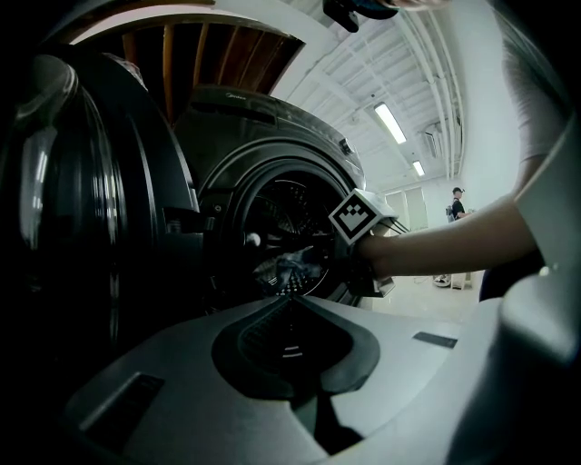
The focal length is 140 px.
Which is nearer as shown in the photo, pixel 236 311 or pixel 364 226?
pixel 236 311

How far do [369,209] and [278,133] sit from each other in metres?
0.246

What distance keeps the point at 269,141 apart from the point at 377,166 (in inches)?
180.12

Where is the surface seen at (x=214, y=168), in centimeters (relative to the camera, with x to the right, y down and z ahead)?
(-11.9, -10.1, 19.9)

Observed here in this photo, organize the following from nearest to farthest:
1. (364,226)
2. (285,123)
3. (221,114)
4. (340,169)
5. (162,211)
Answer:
1. (162,211)
2. (364,226)
3. (221,114)
4. (285,123)
5. (340,169)

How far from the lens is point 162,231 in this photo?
108mm

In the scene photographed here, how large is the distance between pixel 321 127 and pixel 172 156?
40.5 centimetres

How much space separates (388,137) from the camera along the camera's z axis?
2.063 m

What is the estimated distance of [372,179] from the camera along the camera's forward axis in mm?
4395

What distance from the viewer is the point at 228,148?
0.694ft

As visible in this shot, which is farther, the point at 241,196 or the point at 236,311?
the point at 241,196

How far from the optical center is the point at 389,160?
3071 mm

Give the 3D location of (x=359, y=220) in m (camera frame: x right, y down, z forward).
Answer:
(0.103, -0.015, 0.186)

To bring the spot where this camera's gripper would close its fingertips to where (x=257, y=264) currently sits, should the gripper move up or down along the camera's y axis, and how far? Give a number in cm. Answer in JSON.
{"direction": "down", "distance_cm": 12.5}

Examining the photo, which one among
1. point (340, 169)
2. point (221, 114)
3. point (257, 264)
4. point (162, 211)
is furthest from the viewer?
point (257, 264)

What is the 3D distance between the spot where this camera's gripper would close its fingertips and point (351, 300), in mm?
357

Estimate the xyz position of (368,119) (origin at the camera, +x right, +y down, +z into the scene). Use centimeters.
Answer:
(132.4, -183.4, 170.8)

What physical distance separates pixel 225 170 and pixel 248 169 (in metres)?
0.042

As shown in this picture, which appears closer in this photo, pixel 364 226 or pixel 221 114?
pixel 364 226

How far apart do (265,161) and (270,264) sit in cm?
57.5

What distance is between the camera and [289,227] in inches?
31.25

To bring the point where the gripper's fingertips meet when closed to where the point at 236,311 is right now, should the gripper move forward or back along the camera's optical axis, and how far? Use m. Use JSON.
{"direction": "back", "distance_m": 0.031}

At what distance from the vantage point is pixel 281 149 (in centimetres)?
27.2

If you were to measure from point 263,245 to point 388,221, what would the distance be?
618 mm

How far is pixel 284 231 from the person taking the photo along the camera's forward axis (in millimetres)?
784

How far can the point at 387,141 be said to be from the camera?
2.177m

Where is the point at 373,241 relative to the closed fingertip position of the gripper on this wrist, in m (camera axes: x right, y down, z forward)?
(0.119, -0.037, 0.074)
